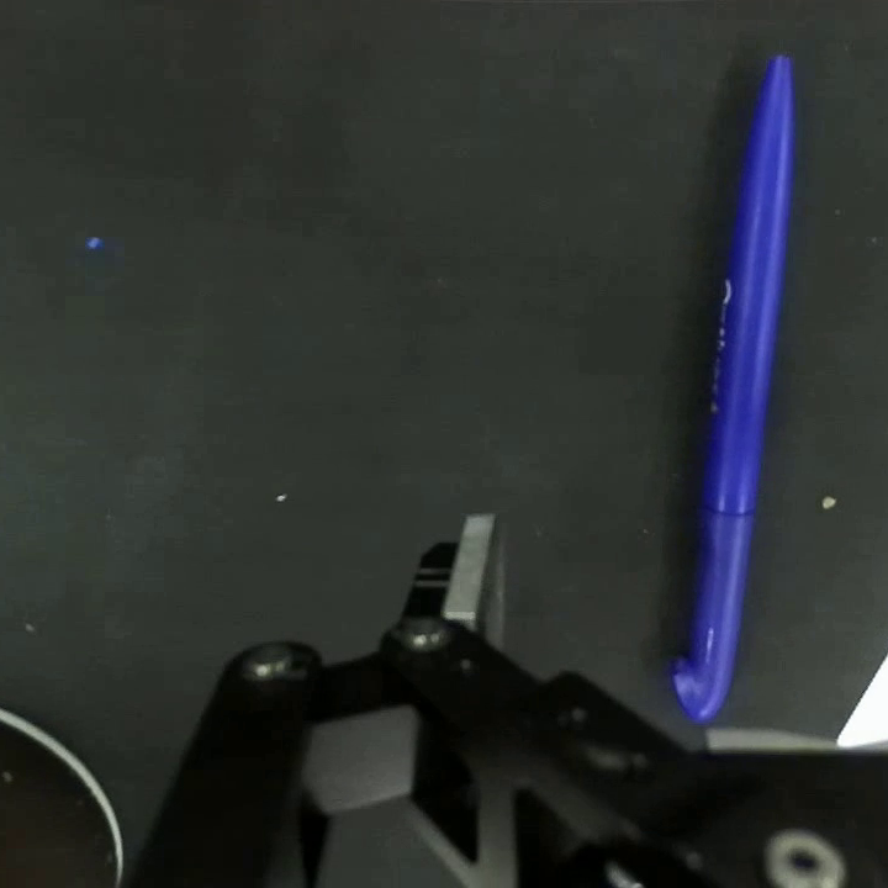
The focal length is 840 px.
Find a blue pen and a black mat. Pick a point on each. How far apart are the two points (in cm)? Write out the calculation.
Blue pen: pixel (733, 371), depth ≈ 17.0 cm
Black mat: pixel (186, 297), depth ≈ 16.1 cm
Gap across the image ≈ 10.7 cm
Depth gap = 17.0 − 16.1 = 0.9 cm
Total distance = √(gap across the image² + depth gap²) = √(10.7² + 0.9²) = 10.7 cm
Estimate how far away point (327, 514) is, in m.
0.178
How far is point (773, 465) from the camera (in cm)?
18.6
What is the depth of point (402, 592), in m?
0.185
